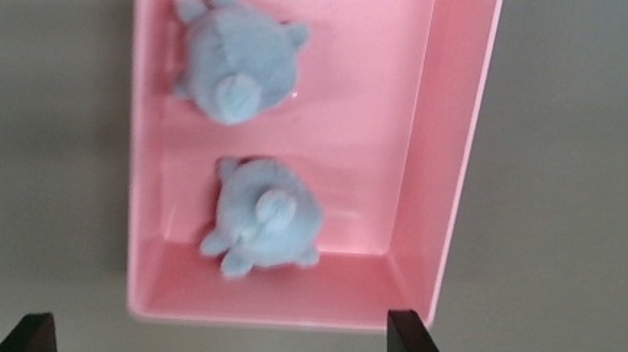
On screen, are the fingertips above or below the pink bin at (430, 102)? In the image, the fingertips are below the pink bin at (430, 102).
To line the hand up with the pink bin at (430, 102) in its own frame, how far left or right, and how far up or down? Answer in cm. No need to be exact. You'd move 16 cm to the right and 4 cm up.
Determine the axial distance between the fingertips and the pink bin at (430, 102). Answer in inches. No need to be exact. About 12 in along the axis.
